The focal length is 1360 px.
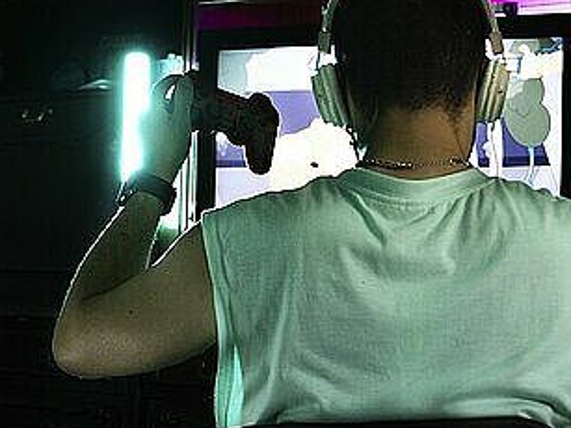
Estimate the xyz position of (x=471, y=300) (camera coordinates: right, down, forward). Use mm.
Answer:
(147, 68, 1074)

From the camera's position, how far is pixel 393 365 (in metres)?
1.06

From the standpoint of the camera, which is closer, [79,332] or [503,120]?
[79,332]

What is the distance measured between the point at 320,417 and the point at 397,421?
0.16 metres

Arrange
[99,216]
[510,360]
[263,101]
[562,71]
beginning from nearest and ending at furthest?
[510,360]
[263,101]
[562,71]
[99,216]

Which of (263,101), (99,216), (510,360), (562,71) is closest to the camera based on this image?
(510,360)

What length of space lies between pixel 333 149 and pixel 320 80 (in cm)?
167

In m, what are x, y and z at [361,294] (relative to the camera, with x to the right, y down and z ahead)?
(0.06, 0.06, 1.07)

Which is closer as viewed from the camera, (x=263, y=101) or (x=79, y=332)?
(x=79, y=332)

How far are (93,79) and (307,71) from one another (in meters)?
0.94

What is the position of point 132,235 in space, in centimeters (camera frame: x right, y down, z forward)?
(-13, 2, 118)

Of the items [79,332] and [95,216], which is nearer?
[79,332]

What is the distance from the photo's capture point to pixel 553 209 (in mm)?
1114

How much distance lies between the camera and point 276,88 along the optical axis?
9.87 feet

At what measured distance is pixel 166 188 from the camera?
4.02 feet

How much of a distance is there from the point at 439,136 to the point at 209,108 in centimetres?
24

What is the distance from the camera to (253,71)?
304 cm

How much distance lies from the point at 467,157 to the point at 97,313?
0.36 m

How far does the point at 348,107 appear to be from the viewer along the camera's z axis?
1226mm

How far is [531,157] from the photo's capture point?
2.72m

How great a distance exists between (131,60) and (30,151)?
0.34 m

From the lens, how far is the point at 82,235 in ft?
10.7

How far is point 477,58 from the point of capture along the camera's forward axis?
1.21m
